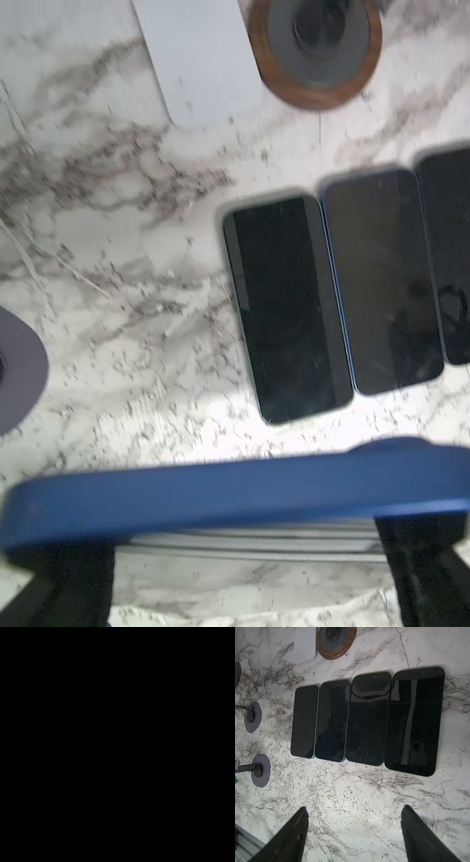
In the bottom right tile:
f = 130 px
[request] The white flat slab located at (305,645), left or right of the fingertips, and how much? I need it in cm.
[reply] Should be 10.4 cm left.
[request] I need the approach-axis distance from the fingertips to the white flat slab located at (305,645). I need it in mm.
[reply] Around 302 mm forward.
